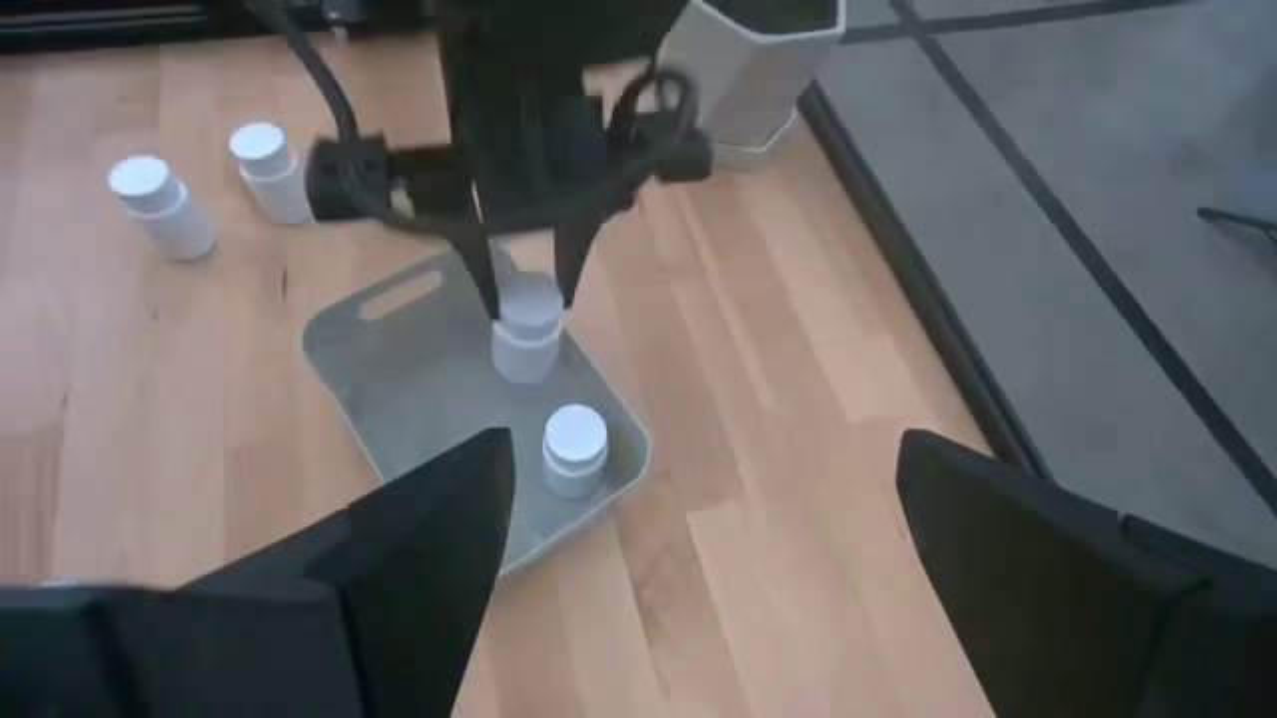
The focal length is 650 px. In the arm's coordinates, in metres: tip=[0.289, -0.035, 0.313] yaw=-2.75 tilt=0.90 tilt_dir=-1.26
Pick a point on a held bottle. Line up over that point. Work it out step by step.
Held bottle: at (527, 328)
Where the gripper would land: (604, 668)
Gap right in the picture ≈ -0.053 m
Gap up in the picture ≈ 0.157 m
Picture right, in the arm's axes = (cos(yaw), sin(yaw)) = (cos(-2.75), sin(-2.75)) = (-0.924, -0.382)
Picture up, in the arm's axes = (-sin(yaw), cos(yaw)) = (0.382, -0.924)
Move = gap right × picture right + gap up × picture up = -0.053 × (-0.924, -0.382) + 0.157 × (0.382, -0.924) = (0.109, -0.125) m
New position = tip + move = (0.289, -0.035) + (0.109, -0.125) = (0.398, -0.160) m
Distance to move = √(0.109² + (-0.125)²) = 0.166 m
Lined up already (within 0.02 m)? 0.166 ≥ 0.02, so no
